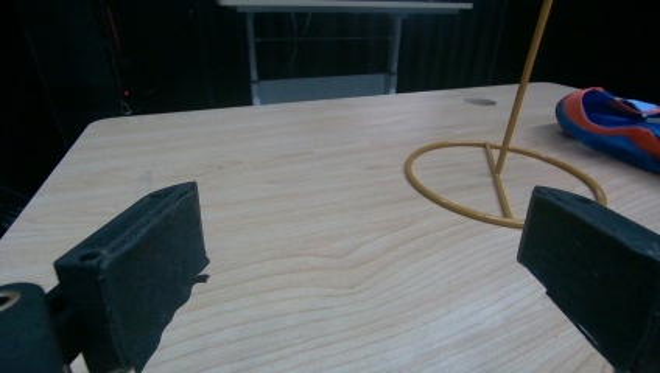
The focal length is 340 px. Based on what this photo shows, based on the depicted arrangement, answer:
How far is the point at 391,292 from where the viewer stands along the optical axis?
182mm

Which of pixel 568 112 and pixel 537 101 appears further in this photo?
pixel 537 101

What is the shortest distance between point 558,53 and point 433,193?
1.49 metres

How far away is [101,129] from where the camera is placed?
16.07 inches

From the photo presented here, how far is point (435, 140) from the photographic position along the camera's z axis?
0.39m

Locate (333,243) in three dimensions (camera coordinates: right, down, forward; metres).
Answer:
(0.002, 0.036, 0.219)

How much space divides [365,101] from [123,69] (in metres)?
1.64

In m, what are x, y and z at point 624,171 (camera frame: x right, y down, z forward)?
(0.281, -0.015, 0.319)

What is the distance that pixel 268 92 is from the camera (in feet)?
5.63

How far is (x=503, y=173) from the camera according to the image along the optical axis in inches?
12.24

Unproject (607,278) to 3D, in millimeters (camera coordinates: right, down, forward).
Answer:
(55, 18, 66)

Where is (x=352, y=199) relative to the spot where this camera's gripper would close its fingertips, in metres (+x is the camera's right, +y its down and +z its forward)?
(0.008, 0.003, 0.154)

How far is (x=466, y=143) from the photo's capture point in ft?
1.21

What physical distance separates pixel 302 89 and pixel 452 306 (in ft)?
5.63

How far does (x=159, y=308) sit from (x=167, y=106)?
1.90 meters

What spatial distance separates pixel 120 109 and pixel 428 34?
183.7cm

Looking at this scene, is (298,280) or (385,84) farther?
(385,84)

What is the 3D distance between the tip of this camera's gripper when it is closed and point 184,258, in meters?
0.06

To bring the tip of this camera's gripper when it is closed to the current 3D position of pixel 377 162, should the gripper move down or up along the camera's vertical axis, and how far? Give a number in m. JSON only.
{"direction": "up", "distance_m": 0.031}

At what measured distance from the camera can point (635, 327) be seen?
0.06 metres

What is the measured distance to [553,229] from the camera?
8.1 centimetres

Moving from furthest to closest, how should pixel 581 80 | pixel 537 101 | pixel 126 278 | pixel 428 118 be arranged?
pixel 581 80 → pixel 537 101 → pixel 428 118 → pixel 126 278

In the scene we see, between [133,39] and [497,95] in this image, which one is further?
[133,39]

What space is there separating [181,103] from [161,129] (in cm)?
140.8

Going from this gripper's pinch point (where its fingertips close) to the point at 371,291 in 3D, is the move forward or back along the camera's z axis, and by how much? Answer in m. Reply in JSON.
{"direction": "forward", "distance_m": 0.069}

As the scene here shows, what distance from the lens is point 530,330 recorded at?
16.1cm

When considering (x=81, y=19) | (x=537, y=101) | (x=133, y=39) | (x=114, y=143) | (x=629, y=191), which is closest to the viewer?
(x=629, y=191)
